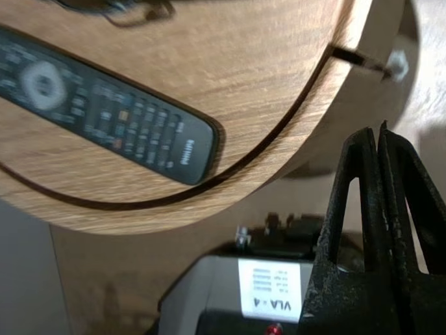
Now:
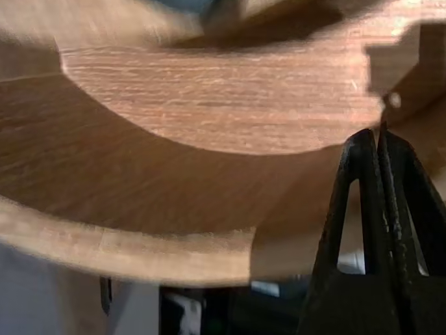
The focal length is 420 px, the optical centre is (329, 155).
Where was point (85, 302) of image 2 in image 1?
out of view
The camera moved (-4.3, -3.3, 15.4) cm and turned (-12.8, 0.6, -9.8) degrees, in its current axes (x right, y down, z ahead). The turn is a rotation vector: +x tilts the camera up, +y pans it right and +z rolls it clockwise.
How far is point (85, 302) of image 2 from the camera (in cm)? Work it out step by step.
Match in image 1: out of view, so can't triangulate
Estimated depth ≈ 98.8 cm
